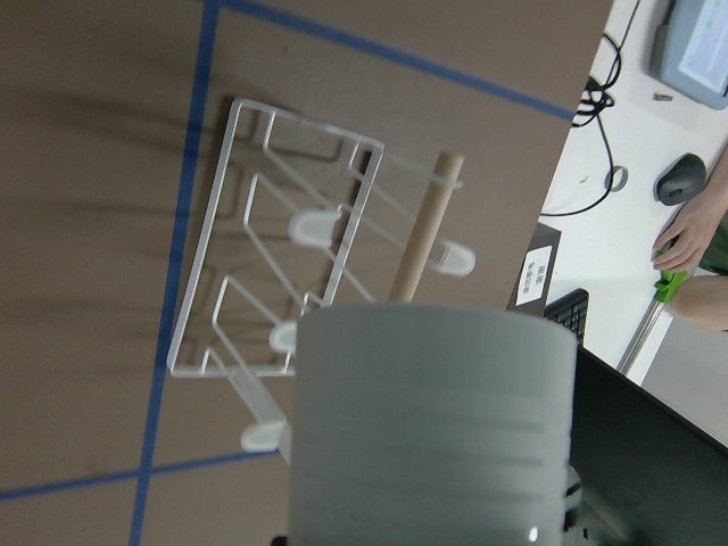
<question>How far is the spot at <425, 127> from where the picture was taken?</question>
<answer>0.474 m</answer>
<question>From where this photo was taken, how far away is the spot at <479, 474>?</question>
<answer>0.098 m</answer>
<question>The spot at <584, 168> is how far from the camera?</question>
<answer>0.777 m</answer>
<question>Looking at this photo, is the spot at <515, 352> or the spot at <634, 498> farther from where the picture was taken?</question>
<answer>the spot at <634, 498></answer>
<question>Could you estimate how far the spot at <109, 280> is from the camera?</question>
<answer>0.382 m</answer>
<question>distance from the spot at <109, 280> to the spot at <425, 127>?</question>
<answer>0.291 m</answer>
